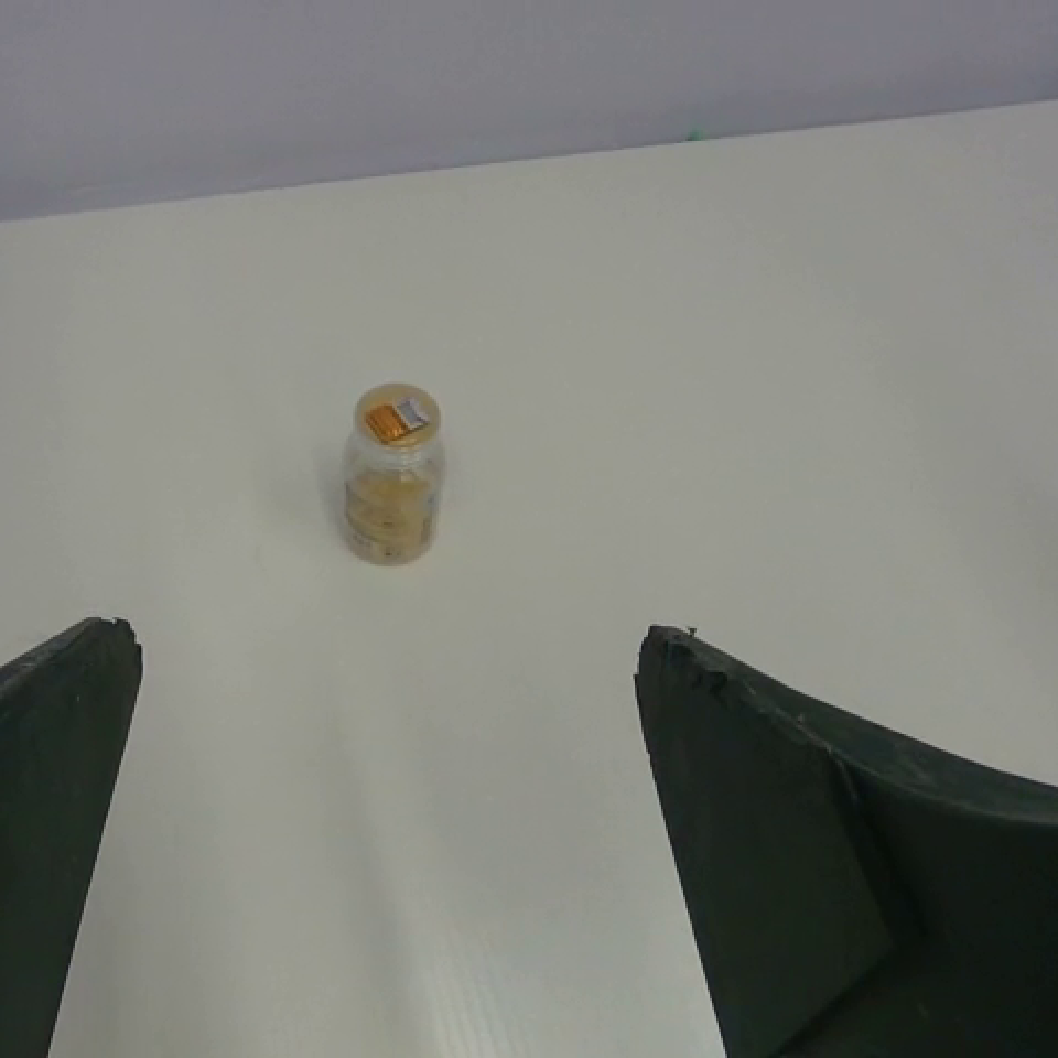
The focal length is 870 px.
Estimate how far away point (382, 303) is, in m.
0.554
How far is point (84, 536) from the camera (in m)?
0.452
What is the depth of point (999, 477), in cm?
50.9
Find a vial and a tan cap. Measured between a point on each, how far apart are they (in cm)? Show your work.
Vial: at (393, 463), depth ≈ 38.8 cm
Tan cap: at (397, 413), depth ≈ 38.9 cm
Offset in the image plane ≈ 2.3 cm
Depth offset = 38.9 - 38.8 = 0.1 cm
Distance = √(offset in the image plane² + depth offset²) = √(2.3² + 0.1²) = 2.3 cm
